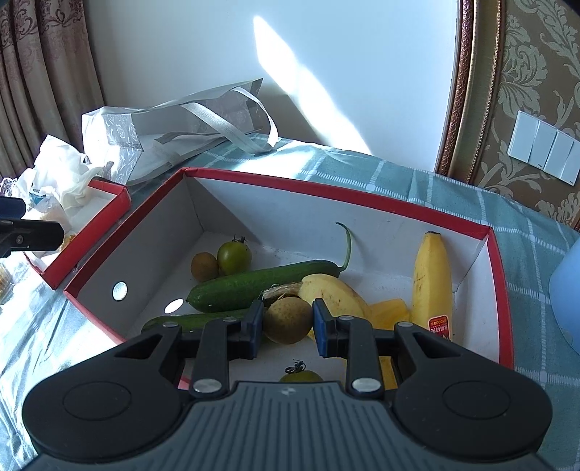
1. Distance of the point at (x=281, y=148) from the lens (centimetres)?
Around 47.5 centimeters
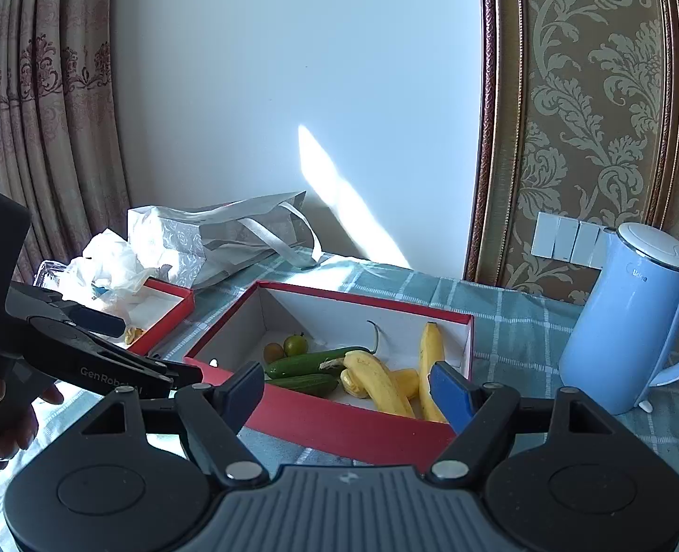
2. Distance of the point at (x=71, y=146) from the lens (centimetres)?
Around 88.5 centimeters
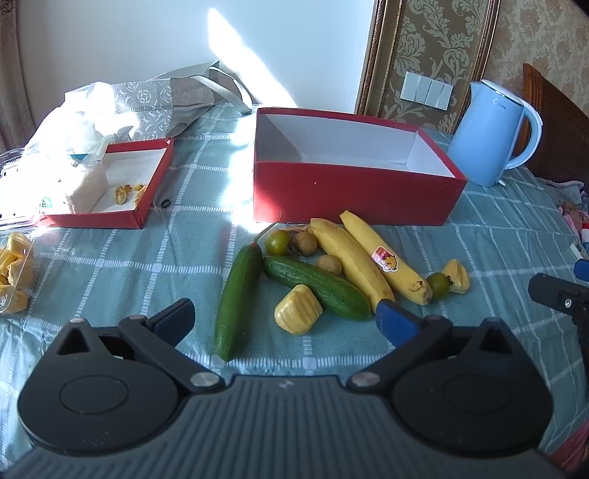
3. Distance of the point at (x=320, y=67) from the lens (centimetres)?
Around 71.8 centimeters
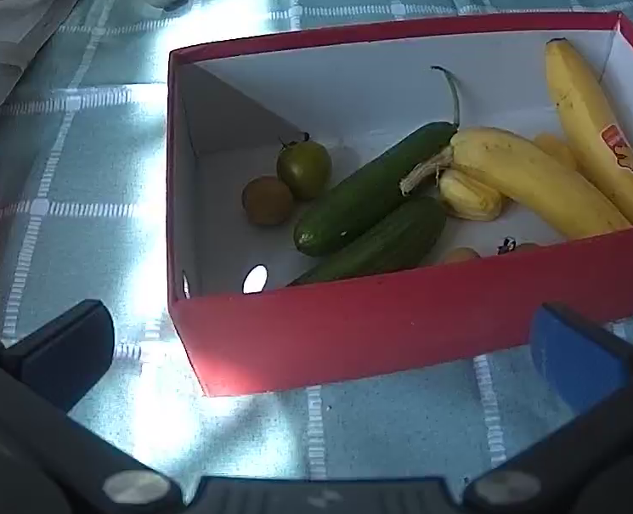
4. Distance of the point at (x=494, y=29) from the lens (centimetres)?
Around 37.9 centimeters
